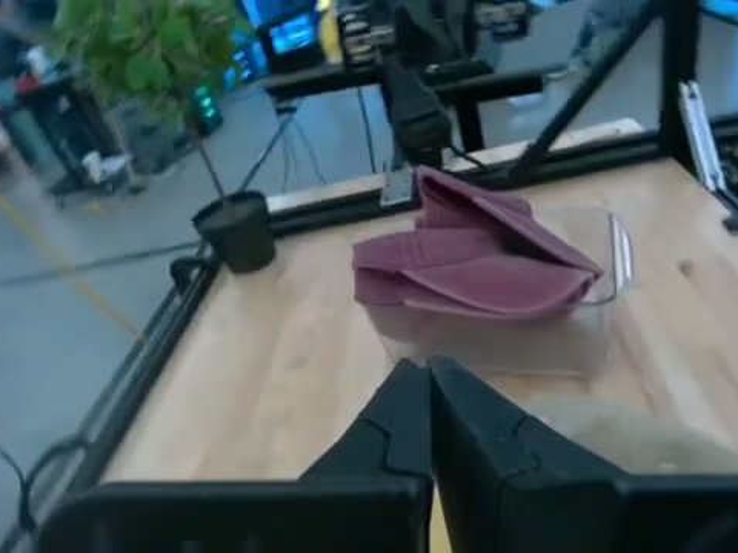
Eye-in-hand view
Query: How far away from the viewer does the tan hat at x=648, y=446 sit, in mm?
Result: It's 250 mm away.
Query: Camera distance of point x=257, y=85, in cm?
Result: Roughly 135.8 cm from the viewpoint.
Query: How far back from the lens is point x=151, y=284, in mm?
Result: About 2883 mm.
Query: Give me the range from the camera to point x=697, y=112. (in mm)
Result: About 664 mm.
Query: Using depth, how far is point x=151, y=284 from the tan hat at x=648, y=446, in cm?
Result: I'd say 298.2 cm.
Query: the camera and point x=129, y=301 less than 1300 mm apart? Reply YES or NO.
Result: NO.
